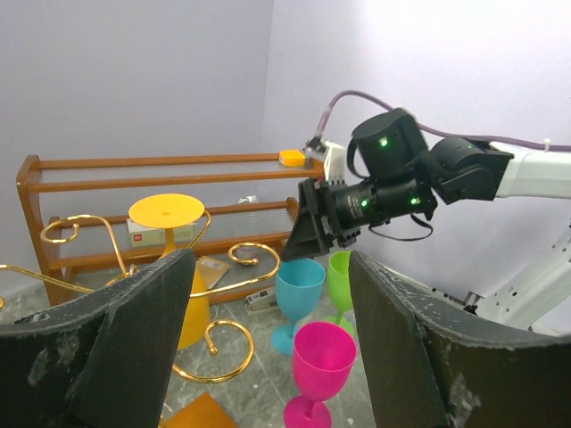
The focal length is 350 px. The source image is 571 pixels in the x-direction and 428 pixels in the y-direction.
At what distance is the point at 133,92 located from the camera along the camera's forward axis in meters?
0.742

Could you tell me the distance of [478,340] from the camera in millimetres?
60

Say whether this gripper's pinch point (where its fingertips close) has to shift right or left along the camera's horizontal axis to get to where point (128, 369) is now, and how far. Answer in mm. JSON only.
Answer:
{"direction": "left", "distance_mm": 43}

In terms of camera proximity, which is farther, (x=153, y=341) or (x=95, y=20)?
(x=95, y=20)

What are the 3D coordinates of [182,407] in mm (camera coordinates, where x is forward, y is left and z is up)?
(529, 156, -293)

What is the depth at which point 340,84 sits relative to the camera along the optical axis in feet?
2.919

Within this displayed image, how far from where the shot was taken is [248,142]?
42.48 inches

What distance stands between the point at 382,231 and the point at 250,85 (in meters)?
0.551

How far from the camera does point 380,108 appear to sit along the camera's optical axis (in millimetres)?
847

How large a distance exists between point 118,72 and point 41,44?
13.7 centimetres

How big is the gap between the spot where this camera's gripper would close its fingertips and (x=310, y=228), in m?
0.317

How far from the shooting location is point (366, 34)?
81.3cm

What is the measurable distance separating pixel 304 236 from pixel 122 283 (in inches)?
14.79

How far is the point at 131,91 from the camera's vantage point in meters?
0.738

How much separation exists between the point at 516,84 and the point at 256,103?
0.649 m

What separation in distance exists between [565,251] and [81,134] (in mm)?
855

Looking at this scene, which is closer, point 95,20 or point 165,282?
point 165,282

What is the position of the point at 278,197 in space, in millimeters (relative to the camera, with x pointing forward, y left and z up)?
(1153, 19, 62)

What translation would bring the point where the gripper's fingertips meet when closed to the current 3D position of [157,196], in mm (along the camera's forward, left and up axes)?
(241, 144, 41)

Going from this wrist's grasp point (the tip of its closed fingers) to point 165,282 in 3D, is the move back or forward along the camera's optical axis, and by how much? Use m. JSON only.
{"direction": "back", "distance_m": 0.030}

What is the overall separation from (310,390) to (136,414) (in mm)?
402

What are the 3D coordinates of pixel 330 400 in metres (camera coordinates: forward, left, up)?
(0.567, -0.075, -0.301)

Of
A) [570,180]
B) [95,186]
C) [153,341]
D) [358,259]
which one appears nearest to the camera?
[153,341]

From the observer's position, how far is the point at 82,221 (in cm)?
65.9

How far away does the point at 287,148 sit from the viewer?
105.9 cm

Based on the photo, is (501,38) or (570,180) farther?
(501,38)

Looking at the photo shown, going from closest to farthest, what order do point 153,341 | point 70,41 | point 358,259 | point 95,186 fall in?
point 153,341 < point 358,259 < point 95,186 < point 70,41
